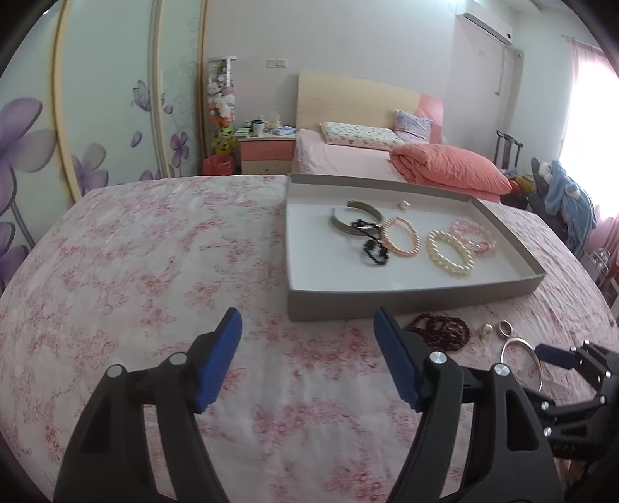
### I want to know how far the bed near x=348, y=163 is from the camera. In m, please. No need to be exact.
1.4

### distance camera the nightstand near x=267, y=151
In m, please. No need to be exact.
1.8

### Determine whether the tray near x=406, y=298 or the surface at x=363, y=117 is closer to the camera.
tray near x=406, y=298

